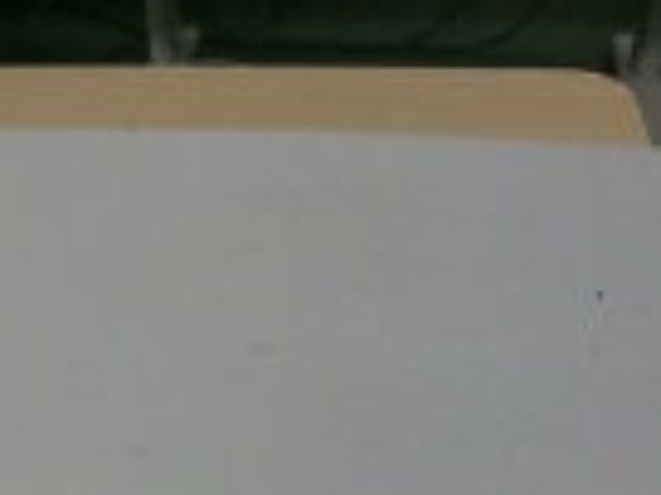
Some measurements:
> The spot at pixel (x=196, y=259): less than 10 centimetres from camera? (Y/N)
N
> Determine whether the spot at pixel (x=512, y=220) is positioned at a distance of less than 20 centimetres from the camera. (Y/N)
N
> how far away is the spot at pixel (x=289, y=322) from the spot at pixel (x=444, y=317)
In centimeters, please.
4.5 centimetres
